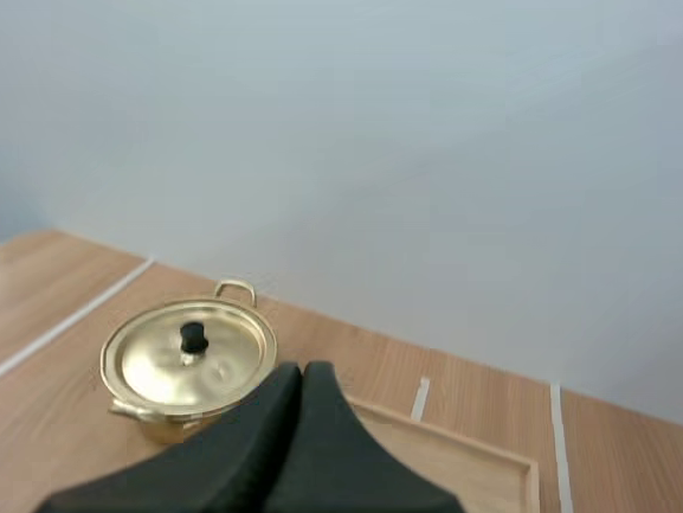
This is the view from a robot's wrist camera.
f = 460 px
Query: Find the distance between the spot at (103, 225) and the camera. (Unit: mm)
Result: 727 mm.
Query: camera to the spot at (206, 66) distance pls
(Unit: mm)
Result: The depth is 535 mm.
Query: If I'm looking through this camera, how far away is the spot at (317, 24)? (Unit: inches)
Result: It's roughly 18.5 in from the lens.
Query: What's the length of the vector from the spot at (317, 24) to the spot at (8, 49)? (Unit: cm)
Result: I'd say 44.1 cm.
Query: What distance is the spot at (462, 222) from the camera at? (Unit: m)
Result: 0.523 m from the camera.
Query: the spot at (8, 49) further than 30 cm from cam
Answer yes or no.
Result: Yes.
